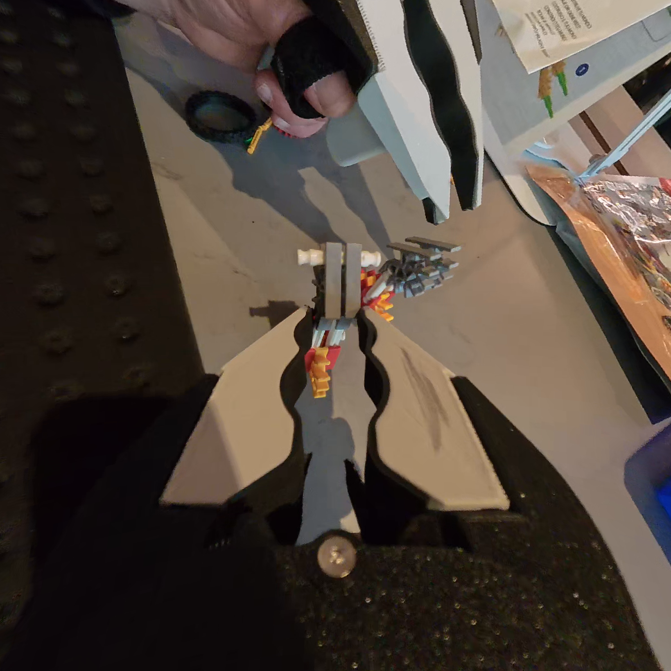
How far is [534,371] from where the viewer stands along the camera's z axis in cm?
23.2

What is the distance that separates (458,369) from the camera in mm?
212

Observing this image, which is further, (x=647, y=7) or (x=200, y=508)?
(x=647, y=7)

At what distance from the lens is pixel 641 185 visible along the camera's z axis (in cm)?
39.3

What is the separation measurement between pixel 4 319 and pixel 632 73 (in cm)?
35.0

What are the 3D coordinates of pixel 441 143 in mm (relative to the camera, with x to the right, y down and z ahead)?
(45, -80, 142)

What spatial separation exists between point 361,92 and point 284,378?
11.9 centimetres

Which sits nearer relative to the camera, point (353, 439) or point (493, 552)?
point (493, 552)

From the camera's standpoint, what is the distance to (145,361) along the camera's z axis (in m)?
0.137

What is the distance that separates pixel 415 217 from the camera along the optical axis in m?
0.255

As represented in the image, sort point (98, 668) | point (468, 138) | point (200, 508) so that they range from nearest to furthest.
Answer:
point (98, 668), point (200, 508), point (468, 138)

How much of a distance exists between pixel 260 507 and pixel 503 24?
0.257 meters

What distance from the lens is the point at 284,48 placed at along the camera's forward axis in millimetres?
140

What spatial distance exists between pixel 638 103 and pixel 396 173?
2.007 meters

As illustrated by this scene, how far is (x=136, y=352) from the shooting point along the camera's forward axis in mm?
138

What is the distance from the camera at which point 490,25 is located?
25.1cm

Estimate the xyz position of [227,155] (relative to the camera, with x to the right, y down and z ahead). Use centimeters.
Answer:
(-7.0, -11.7, 22.1)

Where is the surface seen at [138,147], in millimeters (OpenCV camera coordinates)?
(-104, -99, 180)

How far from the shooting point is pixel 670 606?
19.2 cm

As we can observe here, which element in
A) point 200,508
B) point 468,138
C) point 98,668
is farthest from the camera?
point 468,138

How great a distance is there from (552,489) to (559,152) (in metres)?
0.415

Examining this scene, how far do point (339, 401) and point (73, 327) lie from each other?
0.123m
